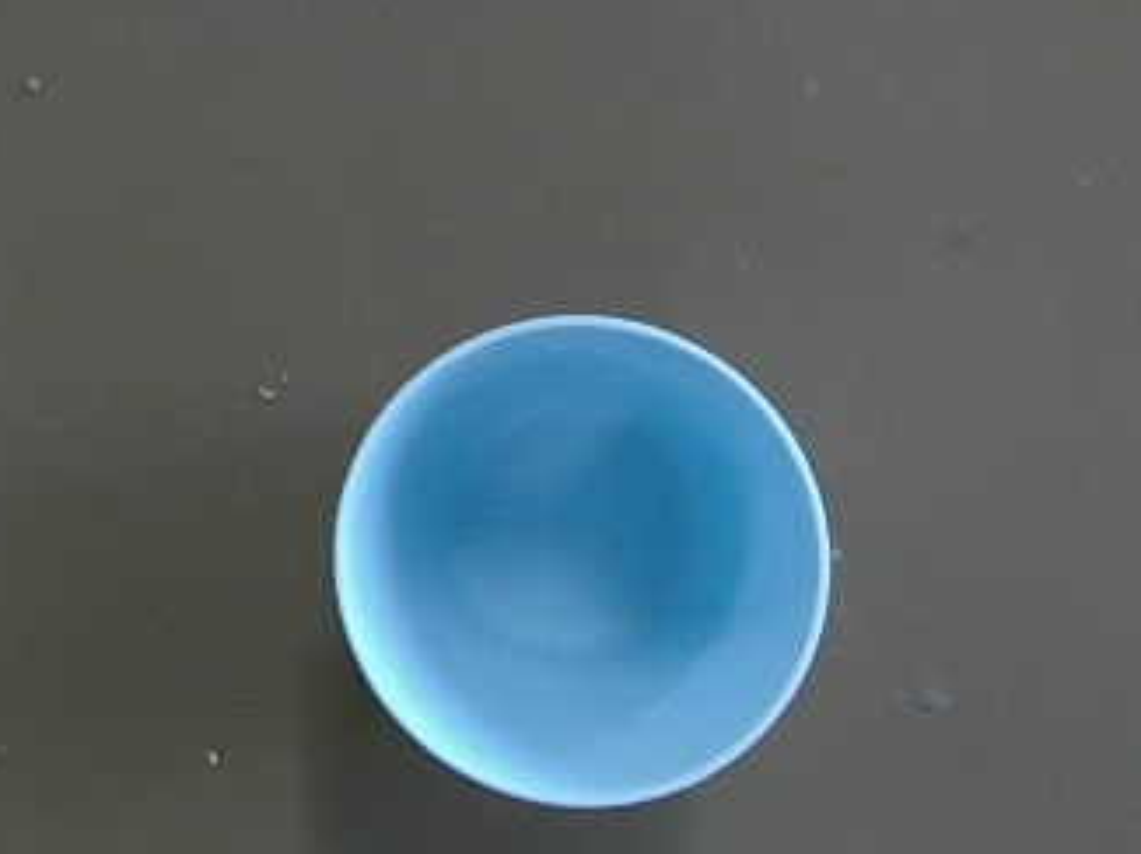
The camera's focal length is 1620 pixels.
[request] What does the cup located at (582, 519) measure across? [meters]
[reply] 0.08
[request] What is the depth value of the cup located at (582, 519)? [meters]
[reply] 0.33
